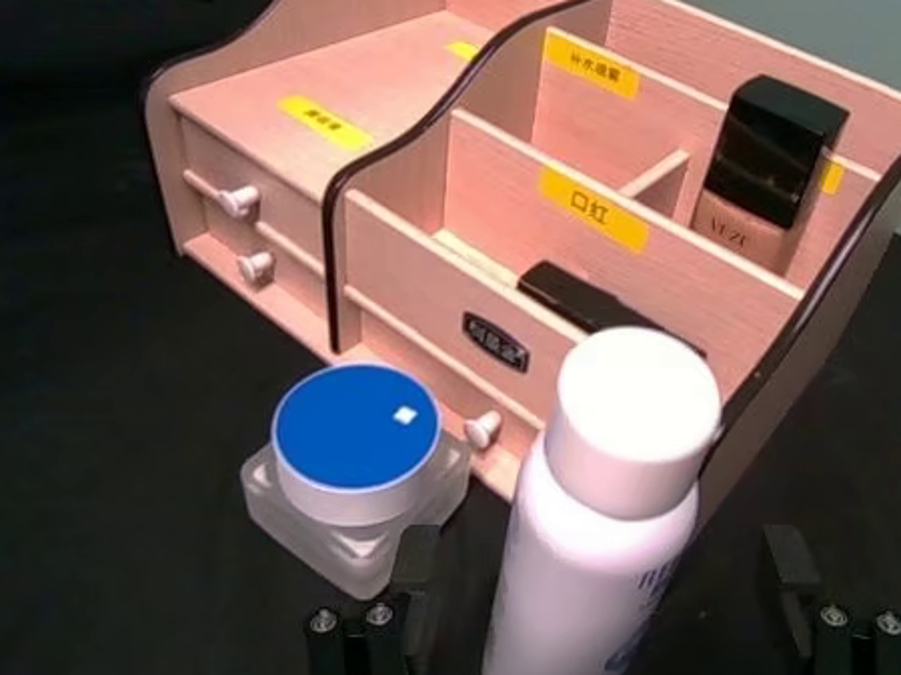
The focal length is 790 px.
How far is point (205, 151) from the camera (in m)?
0.343
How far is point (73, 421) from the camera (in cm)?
30.3
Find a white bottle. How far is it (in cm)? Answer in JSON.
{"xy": [605, 491], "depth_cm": 16.2}
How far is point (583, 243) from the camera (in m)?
0.307
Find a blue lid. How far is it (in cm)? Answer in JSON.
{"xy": [357, 425], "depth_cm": 25.8}
